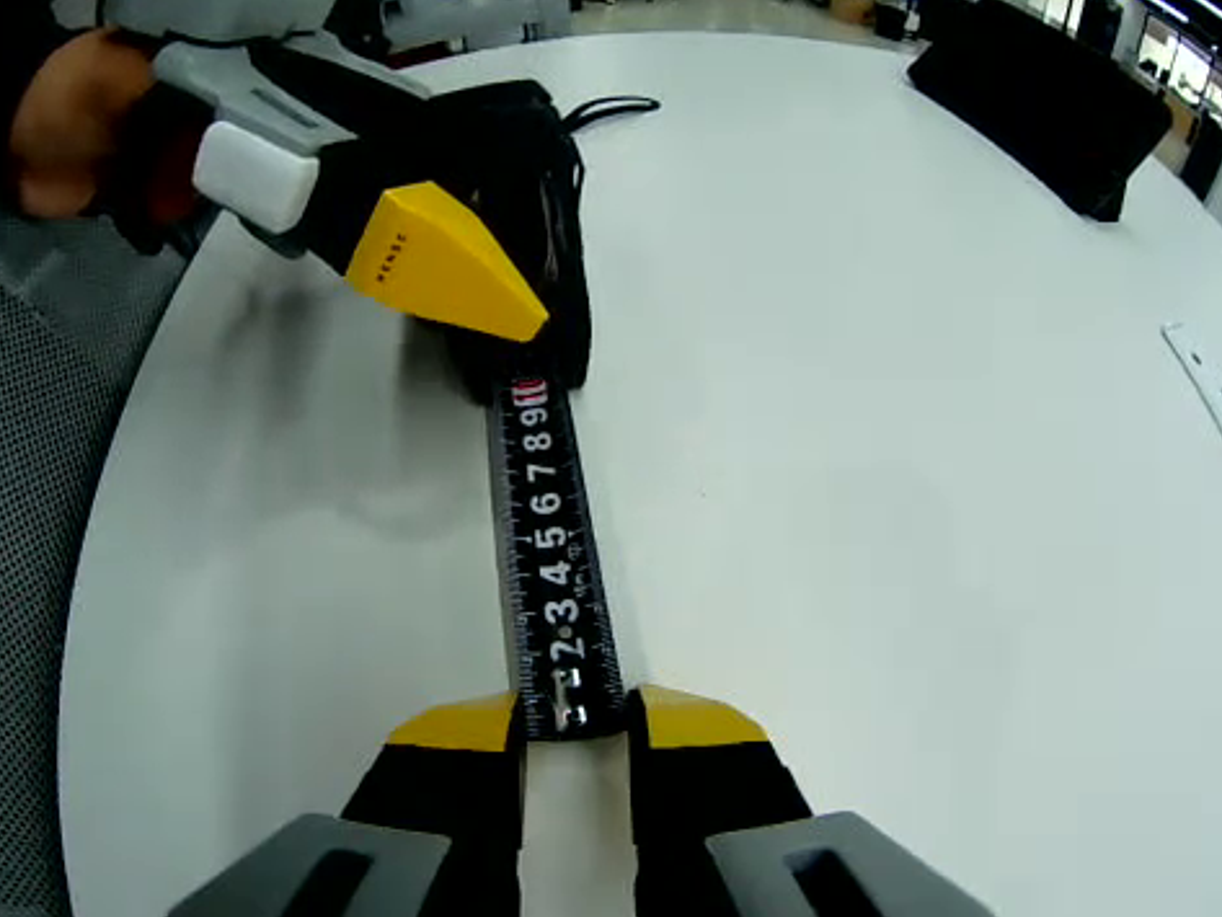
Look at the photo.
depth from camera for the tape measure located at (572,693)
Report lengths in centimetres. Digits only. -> 11
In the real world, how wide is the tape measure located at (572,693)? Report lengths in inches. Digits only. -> 1
